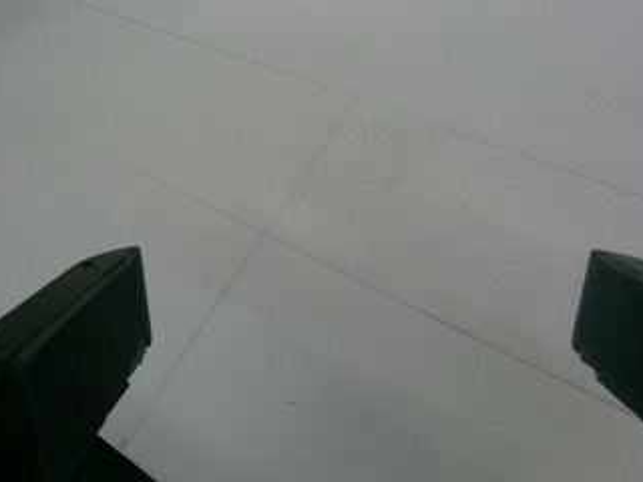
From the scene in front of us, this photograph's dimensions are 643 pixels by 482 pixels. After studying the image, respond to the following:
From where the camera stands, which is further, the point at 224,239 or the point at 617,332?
the point at 224,239

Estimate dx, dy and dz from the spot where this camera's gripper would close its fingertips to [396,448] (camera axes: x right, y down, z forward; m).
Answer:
(0.020, 0.073, 0.053)

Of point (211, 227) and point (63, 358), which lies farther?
point (211, 227)

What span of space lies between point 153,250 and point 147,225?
0.015 metres

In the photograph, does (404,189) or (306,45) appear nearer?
(404,189)

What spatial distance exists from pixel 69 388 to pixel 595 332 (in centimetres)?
9.5

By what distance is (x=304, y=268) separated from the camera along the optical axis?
20.0 cm

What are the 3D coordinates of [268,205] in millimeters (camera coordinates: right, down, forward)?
(-26, -17, 216)

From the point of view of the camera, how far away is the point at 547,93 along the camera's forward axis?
0.225 meters

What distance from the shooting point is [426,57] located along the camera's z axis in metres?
0.245

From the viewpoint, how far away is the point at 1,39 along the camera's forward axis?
0.974 feet

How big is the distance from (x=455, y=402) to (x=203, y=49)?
0.794 ft

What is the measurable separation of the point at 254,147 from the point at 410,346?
0.423ft

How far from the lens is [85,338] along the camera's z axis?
7.2 cm

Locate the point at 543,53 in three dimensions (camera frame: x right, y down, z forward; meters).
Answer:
(0.121, -0.102, 0.237)

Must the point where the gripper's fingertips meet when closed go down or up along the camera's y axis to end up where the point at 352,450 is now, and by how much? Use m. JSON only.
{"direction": "down", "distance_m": 0.074}

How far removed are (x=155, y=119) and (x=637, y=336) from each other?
9.64 inches

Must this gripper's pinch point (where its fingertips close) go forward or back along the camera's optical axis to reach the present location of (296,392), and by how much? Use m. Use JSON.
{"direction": "forward", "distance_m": 0.065}

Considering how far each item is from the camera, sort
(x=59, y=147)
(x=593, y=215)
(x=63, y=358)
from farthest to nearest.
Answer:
(x=59, y=147) > (x=593, y=215) > (x=63, y=358)

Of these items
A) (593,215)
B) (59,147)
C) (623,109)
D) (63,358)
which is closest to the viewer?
(63,358)

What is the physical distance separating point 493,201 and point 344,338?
3.69 inches

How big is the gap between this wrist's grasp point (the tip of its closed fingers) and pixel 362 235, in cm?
9.2

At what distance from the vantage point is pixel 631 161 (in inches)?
8.02

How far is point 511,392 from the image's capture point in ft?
0.554

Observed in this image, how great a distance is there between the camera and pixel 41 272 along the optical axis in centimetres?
21.4

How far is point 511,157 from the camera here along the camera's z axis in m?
0.212

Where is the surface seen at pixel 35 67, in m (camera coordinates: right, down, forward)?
(-0.187, -0.113, 0.281)
